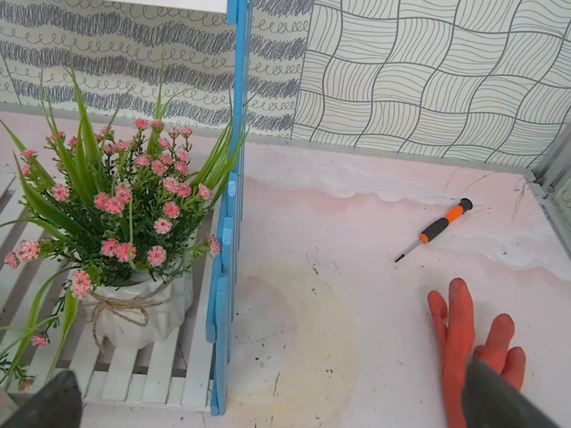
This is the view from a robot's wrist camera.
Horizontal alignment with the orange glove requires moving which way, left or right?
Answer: To center on the orange glove, the arm must translate right.
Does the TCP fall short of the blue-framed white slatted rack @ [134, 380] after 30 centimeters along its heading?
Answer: No
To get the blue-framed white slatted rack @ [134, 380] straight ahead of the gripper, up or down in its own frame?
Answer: For pointing at the blue-framed white slatted rack @ [134, 380], the required vertical shift in the gripper frame is down.
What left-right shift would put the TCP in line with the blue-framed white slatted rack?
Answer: Relative to the jaws, the side-to-side position of the blue-framed white slatted rack is 10.8 centimeters to the left.
